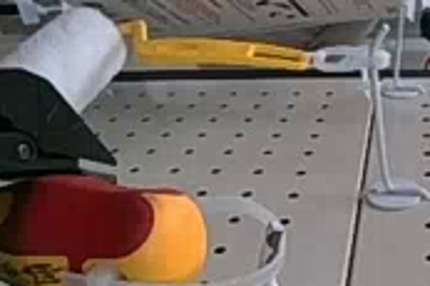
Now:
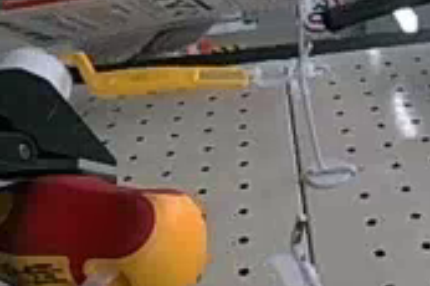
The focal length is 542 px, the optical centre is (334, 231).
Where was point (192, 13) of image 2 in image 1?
[287, 17]
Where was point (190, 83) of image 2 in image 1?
[239, 59]
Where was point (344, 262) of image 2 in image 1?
out of view
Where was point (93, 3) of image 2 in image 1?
out of view
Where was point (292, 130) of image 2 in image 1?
[367, 146]
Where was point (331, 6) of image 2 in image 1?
out of view
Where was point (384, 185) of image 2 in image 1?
out of view
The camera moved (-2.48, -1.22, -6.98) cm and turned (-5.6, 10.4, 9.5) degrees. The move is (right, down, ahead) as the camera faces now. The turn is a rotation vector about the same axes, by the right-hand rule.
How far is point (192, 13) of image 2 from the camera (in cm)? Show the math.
In image 1: (287, 17)
Lens distortion: small
With the camera's turn undone = (287, 17) rotated by (5.6, -10.4, -9.5) degrees = (138, -37)
Parallax in x = 138 − 192 = -54 px
Pixels from centre = 138 − 334 = -196 px
Depth = (focal length × move right − pixels from centre × move ahead) / parallax = (542 × (-2.48) − (-196) × (-6.98)) / (-54) = (-1344.16 − 1368.08) / (-54) = -2712.24 / (-54) = 50.2 cm
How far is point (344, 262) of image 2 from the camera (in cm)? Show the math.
In image 1: out of view, so can't triangulate
Estimated depth ≈ 32.2 cm
